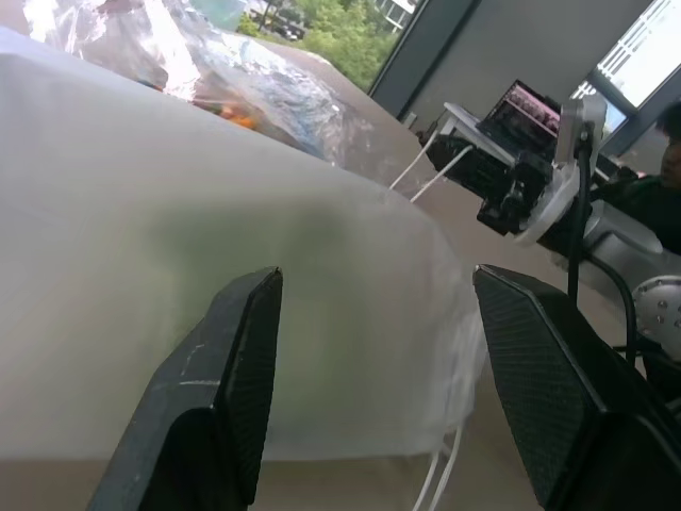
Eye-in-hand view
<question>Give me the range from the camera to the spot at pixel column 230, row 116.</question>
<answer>That's 316 mm.</answer>
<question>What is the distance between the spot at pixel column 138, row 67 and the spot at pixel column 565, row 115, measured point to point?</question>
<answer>About 294 mm.</answer>
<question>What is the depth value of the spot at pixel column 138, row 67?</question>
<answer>288 mm or so.</answer>
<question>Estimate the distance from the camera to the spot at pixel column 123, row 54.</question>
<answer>It's roughly 288 mm from the lens.</answer>
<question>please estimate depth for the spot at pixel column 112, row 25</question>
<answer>I'd estimate 294 mm.</answer>
